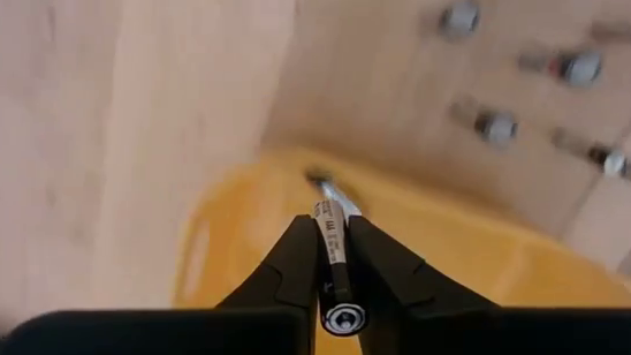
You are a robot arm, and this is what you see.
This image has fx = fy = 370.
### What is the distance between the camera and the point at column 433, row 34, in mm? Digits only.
202

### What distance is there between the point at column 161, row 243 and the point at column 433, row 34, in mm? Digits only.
219

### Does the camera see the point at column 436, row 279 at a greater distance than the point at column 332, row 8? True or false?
false

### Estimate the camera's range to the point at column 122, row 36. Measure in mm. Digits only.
211

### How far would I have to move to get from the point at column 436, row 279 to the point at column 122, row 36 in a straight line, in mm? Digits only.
220

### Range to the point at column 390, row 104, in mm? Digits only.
217

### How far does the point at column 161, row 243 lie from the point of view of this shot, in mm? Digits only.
258

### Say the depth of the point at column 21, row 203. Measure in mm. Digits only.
252

